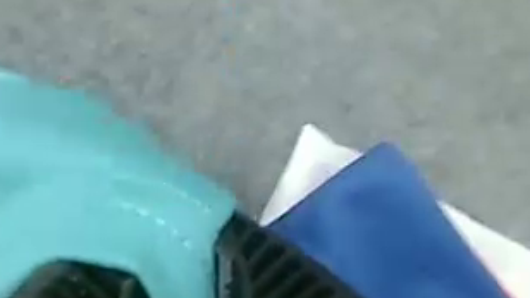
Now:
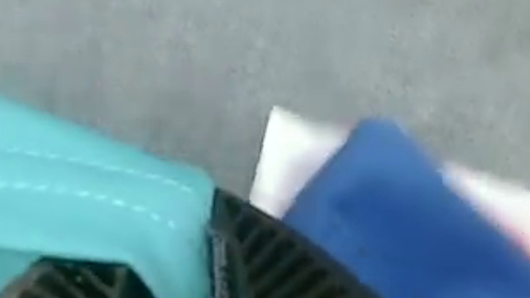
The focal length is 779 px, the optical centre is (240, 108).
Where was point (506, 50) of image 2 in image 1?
[498, 120]
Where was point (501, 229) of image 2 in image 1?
[471, 248]
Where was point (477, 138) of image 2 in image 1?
[463, 184]
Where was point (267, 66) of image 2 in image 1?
[310, 92]
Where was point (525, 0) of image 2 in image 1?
[520, 84]
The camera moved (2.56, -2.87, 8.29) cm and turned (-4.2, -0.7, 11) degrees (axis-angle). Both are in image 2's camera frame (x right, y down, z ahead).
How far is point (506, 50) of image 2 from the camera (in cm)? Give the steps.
Match in image 1: (498, 120)
Lens distortion: small
With the camera's turn undone = (498, 120) rotated by (4.2, 0.7, -11) degrees = (502, 12)
Parallax in y = 12 - 50 = -38 px
Pixels from centre = 12 - 108 = -96 px
Depth = (focal length · move down - pixels from centre · move ahead) / parallax = (779 · (-2.87) - (-96) · 8.29) / (-38) = (-2235.73 - (-795.84)) / (-38) = -1439.89 / (-38) = 37.9 cm
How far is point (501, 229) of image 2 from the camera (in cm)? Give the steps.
Match in image 1: (471, 248)
Lens distortion: small
With the camera's turn undone = (471, 248) rotated by (4.2, 0.7, -11) degrees = (496, 143)
Parallax in y = 143 - 229 = -86 px
Pixels from centre = 143 - 108 = 35 px
Depth = (focal length · move down - pixels from centre · move ahead) / parallax = (779 · (-2.87) - 35 · 8.29) / (-86) = (-2235.73 - 290.15) / (-86) = -2525.88 / (-86) = 29.4 cm
